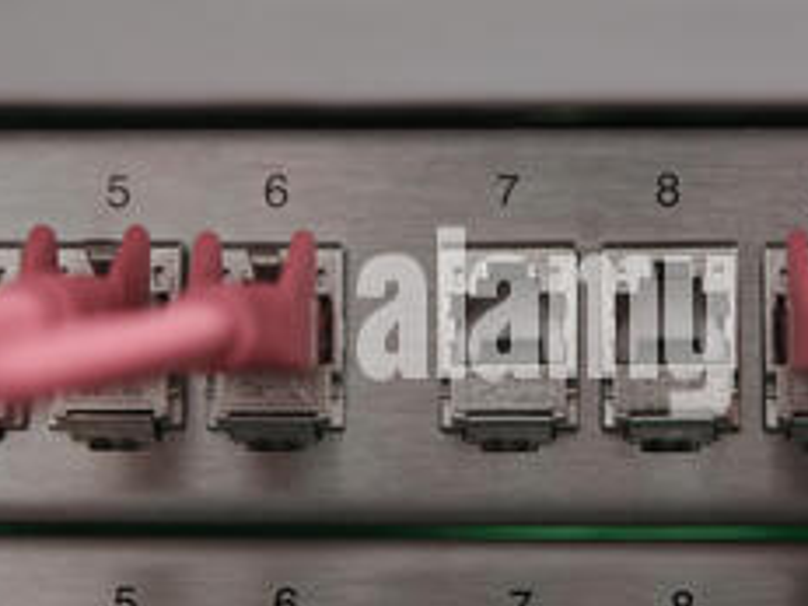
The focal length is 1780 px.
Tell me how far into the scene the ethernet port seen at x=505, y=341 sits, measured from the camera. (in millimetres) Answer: 196
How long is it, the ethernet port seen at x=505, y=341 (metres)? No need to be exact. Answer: 0.02
